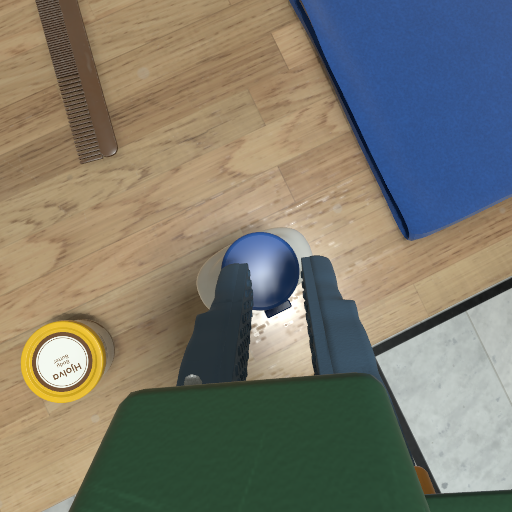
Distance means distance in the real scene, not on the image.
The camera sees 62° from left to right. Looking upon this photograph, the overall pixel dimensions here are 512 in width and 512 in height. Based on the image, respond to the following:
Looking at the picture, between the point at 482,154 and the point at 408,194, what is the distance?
86 mm

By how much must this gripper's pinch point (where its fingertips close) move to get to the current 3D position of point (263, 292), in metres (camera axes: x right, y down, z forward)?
(-0.004, 0.009, 0.041)

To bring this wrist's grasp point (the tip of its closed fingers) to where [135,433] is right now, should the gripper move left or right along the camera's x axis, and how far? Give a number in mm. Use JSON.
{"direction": "left", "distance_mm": 21}

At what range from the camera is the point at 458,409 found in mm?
1347

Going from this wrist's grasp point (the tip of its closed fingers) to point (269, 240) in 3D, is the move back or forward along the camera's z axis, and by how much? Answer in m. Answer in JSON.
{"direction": "forward", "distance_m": 0.042}

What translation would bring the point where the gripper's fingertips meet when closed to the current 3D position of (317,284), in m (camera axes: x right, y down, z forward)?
(0.012, 0.000, -0.028)

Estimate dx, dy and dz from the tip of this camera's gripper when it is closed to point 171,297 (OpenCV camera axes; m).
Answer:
(-0.092, 0.032, 0.252)

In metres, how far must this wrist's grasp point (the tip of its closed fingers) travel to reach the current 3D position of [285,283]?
0.043

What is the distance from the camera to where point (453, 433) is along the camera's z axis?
134.4 cm

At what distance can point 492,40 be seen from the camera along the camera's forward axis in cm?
42.2

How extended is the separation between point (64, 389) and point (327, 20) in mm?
419

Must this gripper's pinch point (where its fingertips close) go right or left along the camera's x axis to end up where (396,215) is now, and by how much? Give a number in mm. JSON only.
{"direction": "right", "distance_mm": 133}

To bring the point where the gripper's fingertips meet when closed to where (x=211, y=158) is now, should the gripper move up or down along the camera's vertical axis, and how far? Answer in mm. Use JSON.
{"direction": "up", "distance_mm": 107}

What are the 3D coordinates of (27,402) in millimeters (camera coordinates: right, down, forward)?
(-222, 142, 411)

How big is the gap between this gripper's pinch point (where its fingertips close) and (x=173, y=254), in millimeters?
269

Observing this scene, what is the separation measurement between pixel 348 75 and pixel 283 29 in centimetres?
8.7

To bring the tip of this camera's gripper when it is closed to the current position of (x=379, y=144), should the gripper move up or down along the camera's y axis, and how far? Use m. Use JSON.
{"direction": "up", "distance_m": 0.117}

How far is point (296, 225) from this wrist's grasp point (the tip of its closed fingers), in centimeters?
26.5

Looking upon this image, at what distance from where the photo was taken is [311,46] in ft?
1.426

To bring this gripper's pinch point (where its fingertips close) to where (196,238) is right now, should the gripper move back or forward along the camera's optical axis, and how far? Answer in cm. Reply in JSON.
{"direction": "forward", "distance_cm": 25.5}
